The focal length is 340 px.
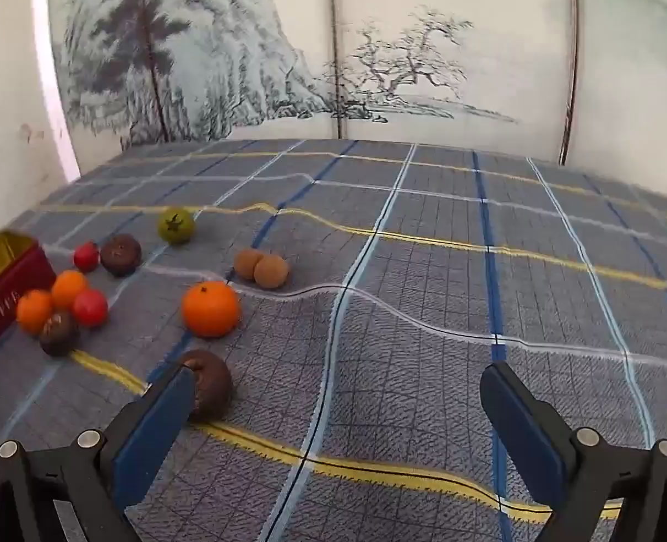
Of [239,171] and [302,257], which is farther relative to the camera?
[239,171]

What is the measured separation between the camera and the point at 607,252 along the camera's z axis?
28.3 centimetres

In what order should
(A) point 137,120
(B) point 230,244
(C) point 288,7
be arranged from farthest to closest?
(A) point 137,120, (C) point 288,7, (B) point 230,244

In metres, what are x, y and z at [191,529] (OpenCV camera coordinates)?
(-0.071, 0.129, 0.121)

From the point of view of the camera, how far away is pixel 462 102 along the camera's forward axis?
23.40 inches

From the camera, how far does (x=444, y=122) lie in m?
0.63

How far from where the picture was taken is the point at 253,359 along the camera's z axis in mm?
219

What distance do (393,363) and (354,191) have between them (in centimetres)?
27.7

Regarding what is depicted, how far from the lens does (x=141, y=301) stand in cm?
27.9

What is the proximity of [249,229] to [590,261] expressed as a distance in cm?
37.0

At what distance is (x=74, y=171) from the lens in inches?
38.55

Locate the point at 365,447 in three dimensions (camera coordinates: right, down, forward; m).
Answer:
(0.017, 0.093, 0.162)

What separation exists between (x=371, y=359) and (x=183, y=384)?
0.453 feet

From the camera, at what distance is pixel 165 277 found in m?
0.31

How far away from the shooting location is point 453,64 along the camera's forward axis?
55.5 centimetres

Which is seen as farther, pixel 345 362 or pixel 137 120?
pixel 137 120

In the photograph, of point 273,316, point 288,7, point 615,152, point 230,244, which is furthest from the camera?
point 288,7

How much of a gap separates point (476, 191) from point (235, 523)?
1.438 ft

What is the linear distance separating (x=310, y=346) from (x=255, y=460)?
8.9 cm

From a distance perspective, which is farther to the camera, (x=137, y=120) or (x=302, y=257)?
(x=137, y=120)

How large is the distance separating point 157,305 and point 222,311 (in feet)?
0.30

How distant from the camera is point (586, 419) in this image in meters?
0.15

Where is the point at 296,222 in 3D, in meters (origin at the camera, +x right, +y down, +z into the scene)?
(-0.041, -0.054, 0.372)
